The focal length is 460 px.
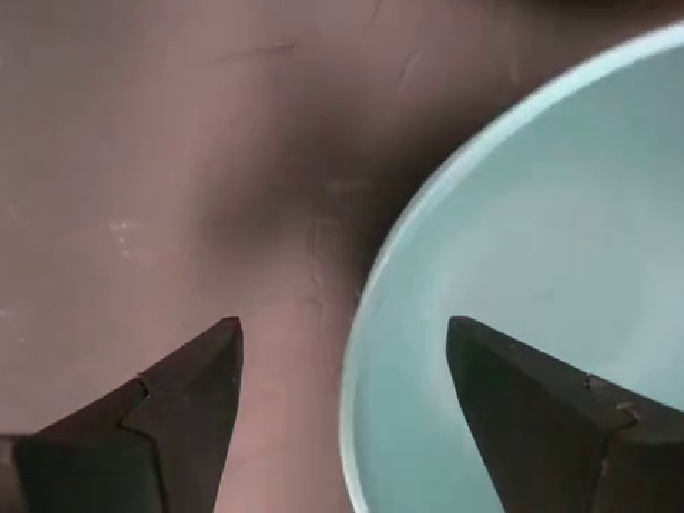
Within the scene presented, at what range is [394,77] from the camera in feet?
0.476

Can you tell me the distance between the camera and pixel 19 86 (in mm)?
141

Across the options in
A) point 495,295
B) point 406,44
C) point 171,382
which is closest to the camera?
point 171,382

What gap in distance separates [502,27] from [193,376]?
0.134m

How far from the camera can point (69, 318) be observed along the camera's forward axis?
16.3 centimetres

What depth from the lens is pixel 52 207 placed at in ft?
0.497

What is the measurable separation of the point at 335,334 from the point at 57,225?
105mm

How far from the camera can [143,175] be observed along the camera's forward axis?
150mm

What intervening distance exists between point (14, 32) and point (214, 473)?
0.146 metres

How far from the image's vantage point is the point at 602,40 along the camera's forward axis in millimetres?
145

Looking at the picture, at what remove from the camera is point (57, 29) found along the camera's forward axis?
0.449 feet

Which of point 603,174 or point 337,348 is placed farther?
point 337,348

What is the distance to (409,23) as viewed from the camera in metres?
0.141

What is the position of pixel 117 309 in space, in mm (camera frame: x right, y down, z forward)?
(-82, 20, 162)

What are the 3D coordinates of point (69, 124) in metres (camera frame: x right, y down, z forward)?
(-0.090, -0.043, 0.145)

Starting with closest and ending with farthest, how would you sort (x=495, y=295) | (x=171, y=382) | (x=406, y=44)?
1. (x=171, y=382)
2. (x=406, y=44)
3. (x=495, y=295)

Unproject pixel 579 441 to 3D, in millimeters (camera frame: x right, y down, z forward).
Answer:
(33, 26, 66)

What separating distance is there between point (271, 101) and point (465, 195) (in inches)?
2.66

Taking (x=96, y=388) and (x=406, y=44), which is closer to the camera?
(x=406, y=44)

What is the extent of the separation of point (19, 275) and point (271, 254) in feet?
0.304

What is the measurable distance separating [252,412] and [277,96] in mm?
116

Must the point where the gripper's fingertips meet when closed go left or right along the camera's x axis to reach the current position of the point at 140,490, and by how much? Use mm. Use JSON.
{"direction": "left", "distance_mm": 26}

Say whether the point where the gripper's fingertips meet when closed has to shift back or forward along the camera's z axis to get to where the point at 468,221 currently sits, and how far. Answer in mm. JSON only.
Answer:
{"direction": "forward", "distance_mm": 42}

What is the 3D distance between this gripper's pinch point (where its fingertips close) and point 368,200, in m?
0.060

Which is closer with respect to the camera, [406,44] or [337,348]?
[406,44]

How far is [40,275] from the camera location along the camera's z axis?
15.8 cm

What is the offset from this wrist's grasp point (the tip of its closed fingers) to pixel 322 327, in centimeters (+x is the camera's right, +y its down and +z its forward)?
(-0.9, 0.5, 5.7)
